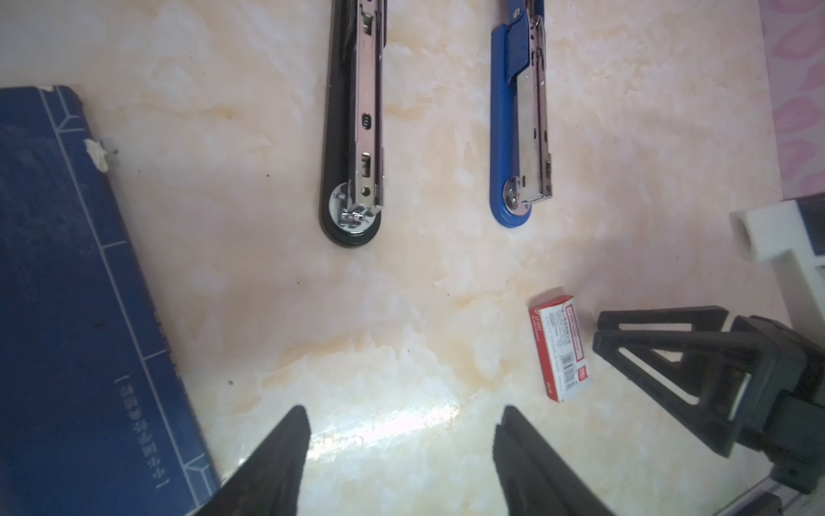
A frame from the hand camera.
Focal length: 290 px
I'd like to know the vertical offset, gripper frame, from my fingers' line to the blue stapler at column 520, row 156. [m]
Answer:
up 0.054 meters
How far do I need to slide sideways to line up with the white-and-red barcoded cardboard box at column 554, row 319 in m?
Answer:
right 0.120 meters
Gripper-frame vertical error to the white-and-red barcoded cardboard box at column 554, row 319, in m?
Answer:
down 0.054 meters
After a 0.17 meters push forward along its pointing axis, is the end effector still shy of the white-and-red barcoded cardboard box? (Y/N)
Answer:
N
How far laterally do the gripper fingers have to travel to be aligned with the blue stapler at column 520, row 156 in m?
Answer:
right 0.091 meters
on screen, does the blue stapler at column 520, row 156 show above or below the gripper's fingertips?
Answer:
above
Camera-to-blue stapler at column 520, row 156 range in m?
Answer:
0.215 meters
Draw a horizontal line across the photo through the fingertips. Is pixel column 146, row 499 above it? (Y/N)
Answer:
N
